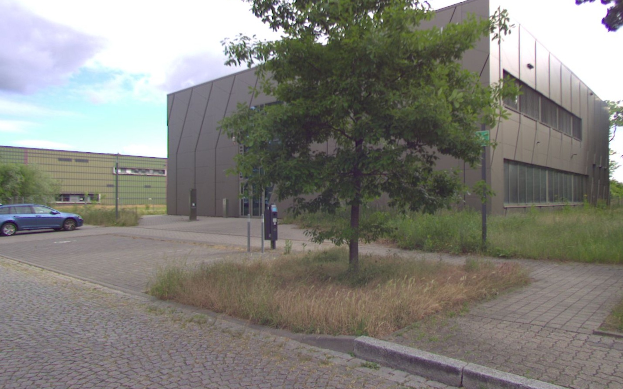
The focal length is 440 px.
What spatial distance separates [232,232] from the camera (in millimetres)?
19754

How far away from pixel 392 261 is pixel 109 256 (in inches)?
338

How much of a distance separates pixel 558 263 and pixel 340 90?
21.7ft

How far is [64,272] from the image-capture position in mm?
10720

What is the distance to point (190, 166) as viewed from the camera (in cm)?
3462

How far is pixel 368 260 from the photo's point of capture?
9671 mm

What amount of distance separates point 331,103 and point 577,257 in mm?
7140

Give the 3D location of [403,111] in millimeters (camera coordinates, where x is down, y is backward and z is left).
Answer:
(-1216, -6508, -1396)

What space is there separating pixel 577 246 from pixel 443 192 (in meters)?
4.94

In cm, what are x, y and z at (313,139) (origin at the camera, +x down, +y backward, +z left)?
(-102, -838, -4)

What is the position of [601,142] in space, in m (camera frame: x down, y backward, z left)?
(-4.46, -36.80, -25.47)

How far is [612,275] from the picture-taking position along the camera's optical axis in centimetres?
763

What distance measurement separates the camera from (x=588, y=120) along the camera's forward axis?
33.0m

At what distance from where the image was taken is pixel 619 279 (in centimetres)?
735

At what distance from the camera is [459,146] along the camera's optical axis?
6437 millimetres

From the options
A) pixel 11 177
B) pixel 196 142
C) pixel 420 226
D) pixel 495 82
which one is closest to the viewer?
pixel 495 82

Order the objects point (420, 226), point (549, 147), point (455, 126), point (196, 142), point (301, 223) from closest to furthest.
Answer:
point (455, 126) → point (420, 226) → point (301, 223) → point (549, 147) → point (196, 142)

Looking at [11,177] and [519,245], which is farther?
[11,177]

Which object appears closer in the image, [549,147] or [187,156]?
[549,147]

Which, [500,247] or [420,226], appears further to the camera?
[420,226]

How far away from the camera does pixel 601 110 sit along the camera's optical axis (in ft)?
121

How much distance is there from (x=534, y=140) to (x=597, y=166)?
17202mm

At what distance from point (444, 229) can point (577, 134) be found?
24.7 m
